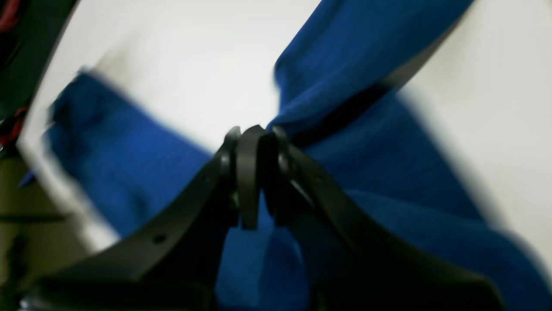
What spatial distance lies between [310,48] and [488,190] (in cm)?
15.2

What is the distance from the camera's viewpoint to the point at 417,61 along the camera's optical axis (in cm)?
15.5

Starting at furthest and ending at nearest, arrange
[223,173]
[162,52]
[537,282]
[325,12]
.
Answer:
[162,52] > [325,12] > [537,282] > [223,173]

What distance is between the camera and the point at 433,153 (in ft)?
0.467

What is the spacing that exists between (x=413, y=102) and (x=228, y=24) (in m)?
0.194

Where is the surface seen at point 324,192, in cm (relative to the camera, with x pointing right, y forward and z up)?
(1.5, 7.5, -1.2)

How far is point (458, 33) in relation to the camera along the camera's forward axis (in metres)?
0.153

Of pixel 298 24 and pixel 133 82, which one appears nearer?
pixel 298 24

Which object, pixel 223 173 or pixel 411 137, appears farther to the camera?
pixel 411 137

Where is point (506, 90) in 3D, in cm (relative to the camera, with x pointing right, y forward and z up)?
(13.4, 13.7, 3.8)

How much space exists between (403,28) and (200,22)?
209 mm

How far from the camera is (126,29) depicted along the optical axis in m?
0.324

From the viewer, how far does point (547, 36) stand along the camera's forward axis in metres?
0.133

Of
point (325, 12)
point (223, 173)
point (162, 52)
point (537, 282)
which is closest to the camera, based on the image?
point (223, 173)

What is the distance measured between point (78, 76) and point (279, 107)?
34.2 centimetres

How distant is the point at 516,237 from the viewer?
0.123 meters

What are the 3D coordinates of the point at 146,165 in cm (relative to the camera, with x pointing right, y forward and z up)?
(-14.5, 26.4, -1.1)

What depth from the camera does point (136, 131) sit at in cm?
28.3

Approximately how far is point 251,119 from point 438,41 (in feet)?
0.484

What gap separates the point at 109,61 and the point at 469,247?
0.435 meters

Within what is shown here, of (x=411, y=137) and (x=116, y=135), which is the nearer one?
(x=411, y=137)

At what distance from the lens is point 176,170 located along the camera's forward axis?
9.65 inches

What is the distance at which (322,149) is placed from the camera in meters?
0.169
